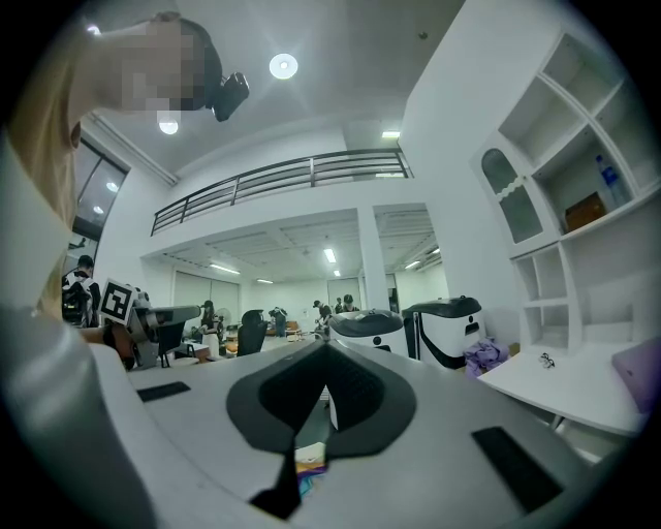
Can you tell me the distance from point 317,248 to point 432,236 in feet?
10.398

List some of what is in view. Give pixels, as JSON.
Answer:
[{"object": "striped clothing", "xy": [309, 456]}]

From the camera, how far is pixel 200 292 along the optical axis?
5129 millimetres

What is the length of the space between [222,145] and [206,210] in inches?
74.16

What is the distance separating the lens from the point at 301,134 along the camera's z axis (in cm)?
293.7

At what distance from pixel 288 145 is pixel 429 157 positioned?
2828 mm

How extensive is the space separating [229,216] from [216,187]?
50.48 inches

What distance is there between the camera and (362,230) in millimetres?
1990

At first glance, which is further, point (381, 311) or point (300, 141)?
point (300, 141)

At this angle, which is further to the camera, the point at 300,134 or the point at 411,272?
the point at 411,272

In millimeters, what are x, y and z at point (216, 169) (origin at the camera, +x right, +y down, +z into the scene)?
(-2767, -2364, 3064)

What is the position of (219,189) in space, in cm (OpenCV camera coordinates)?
(-239.5, -166.8, 287.5)

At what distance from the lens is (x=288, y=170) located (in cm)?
263.5

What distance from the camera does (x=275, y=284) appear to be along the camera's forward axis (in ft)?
19.744

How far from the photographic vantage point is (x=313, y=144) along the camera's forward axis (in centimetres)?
283.8

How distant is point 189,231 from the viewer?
2.615 metres

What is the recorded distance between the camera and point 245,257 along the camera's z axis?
4534 mm

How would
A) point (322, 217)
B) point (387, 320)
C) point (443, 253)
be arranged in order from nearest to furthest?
point (387, 320) < point (443, 253) < point (322, 217)
